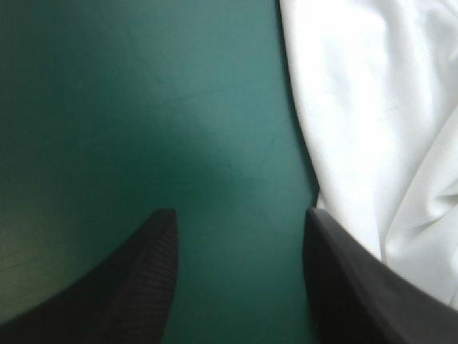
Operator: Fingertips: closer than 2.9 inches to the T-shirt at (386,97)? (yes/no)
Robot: No
